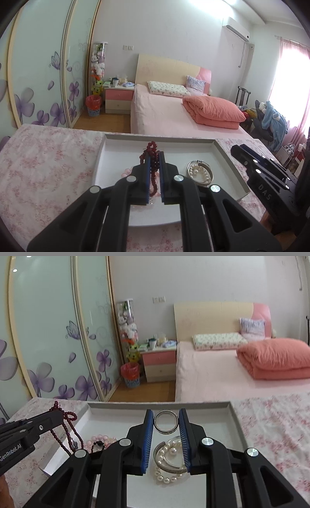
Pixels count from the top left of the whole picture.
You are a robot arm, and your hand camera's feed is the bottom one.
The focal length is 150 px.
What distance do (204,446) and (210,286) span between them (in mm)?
2234

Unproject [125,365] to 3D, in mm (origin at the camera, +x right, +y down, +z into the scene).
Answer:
(-424, -228, 2062)

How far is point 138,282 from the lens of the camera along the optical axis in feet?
5.93

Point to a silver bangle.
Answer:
[164,449]

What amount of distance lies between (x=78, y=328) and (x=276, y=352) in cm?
178.1

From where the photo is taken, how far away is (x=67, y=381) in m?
1.19

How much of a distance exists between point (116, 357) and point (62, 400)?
1.79 m

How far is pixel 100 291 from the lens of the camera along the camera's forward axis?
162.1cm

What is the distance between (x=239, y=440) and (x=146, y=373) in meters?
1.88

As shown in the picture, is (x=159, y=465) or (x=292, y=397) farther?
(x=292, y=397)

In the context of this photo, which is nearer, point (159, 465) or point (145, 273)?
point (159, 465)

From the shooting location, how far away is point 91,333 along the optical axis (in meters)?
1.52

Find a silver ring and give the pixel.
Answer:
(166, 421)

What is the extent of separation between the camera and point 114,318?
2.04 meters

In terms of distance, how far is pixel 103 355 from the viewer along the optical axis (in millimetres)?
1784

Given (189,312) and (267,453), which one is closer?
(267,453)

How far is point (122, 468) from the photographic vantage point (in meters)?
0.07

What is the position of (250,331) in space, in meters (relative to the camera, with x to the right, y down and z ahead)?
(1.288, -0.682, 1.651)

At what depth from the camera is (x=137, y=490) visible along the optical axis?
172 mm
